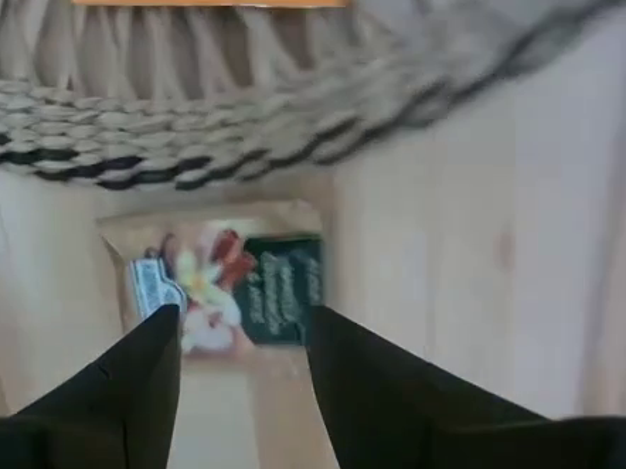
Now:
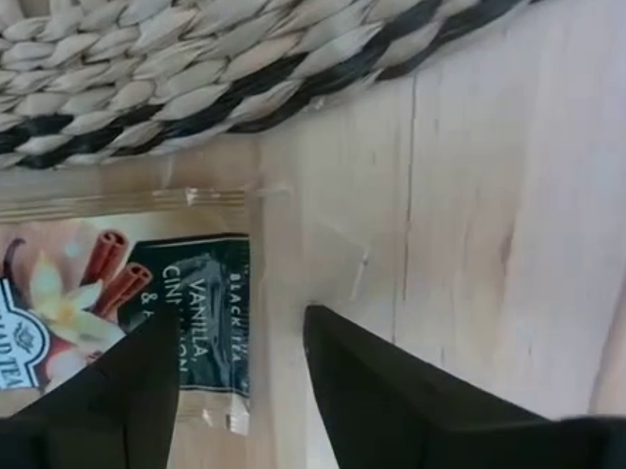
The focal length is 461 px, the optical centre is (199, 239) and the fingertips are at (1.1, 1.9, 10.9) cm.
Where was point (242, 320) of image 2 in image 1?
[318, 295]
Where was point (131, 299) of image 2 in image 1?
[240, 276]
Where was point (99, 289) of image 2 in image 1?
[220, 269]
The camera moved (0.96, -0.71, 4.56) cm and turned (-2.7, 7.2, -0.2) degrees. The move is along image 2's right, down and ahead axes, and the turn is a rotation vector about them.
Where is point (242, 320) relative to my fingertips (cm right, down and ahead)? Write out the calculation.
Match in image 1: (318, 295)
Lens distortion: small
Without the rotation = (318, 295) rotated by (2.7, -7.2, 0.2) degrees = (257, 272)
Parallax in y = 272 − 320 = -48 px
Pixels from centre = 272 − 239 = 33 px
Depth = (focal length × move down − pixels from centre × move ahead) ÷ parallax = (461 × (-0.71) − 33 × 4.56) ÷ (-48) = (-327.31 − 150.48) ÷ (-48) = -477.79 ÷ (-48) = 10.0 cm
Right of the camera = (x − centre x) × depth ÷ focal length = (242 − 199) × 10.0 ÷ 461 = 0.9 cm
Down from the camera = (y − centre y) × depth ÷ focal length = (320 − 239) × 10.0 ÷ 461 = 1.8 cm
From the fingertips = (right, down, depth) − fingertips = (0.9, 1.8, 10.0) − (1.1, 1.9, 10.9) = (-0.2, -0.1, -0.9) cm
Is that point where the fingertips would close? yes
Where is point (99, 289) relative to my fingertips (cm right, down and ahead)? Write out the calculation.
Match in image 1: (220, 269)
Lens distortion: small
Without the rotation = (220, 269) rotated by (2.7, -7.2, 0.2) degrees = (162, 247)
Parallax in x = 162 − 99 = 63 px
Pixels from centre = 162 − 199 = -37 px
Depth = (focal length × move right − pixels from centre × move ahead) ÷ parallax = (461 × 0.96 − (-37) × 4.56) ÷ 63 = (442.56 − (-168.72)) ÷ 63 = 611.28 ÷ 63 = 9.7 cm
Right of the camera = (x − centre x) × depth ÷ focal length = (99 − 199) × 9.7 ÷ 461 = -2.1 cm
Down from the camera = (y − centre y) × depth ÷ focal length = (289 − 239) × 9.7 ÷ 461 = 1.1 cm
From the fingertips = (right, down, depth) − fingertips = (-2.1, 1.1, 9.7) − (1.1, 1.9, 10.9) = (-3.2, -0.8, -1.2) cm
Is that point where the fingertips would close? maybe
